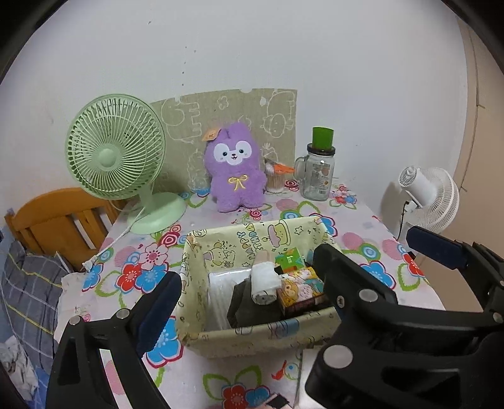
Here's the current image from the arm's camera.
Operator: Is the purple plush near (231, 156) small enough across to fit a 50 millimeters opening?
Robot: No.
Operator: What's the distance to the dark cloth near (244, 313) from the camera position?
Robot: 210 millimeters.
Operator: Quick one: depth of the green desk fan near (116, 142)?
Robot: 249 millimeters.
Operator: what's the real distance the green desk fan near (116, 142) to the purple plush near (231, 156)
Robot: 262 millimeters.
